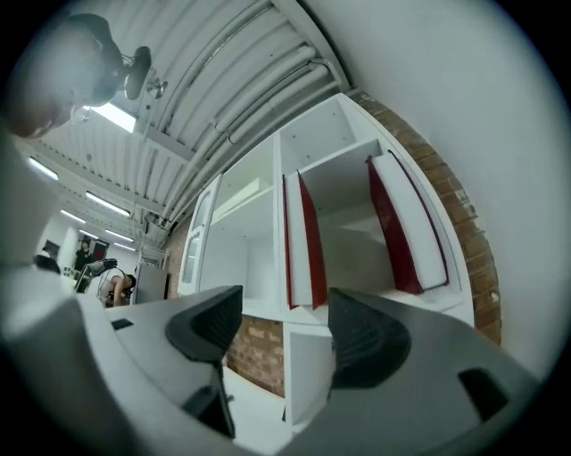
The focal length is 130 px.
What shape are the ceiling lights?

Long, thin rectangles

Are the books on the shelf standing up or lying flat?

They are standing upright.

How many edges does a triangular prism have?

A triangular prism has nine edges.

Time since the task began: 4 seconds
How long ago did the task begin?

The task began 4 seconds ago.

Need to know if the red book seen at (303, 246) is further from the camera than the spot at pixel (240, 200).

No.

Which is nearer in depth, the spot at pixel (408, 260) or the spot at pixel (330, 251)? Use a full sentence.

Checking the spot at pixel (408, 260) against the spot at pixel (330, 251), the one with less depth is the spot at pixel (408, 260).

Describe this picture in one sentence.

A fisheye view past a gripper's two dark-tipped fingers shows a white shelving unit holding red-covered books, with a brick wall behind it and a ribbed ceiling with strip lights above.

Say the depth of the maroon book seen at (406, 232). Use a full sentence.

The camera's distance to the maroon book seen at (406, 232) comes out to 139 mm.

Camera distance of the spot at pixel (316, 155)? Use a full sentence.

The camera is separated from the spot at pixel (316, 155) by 598 mm.

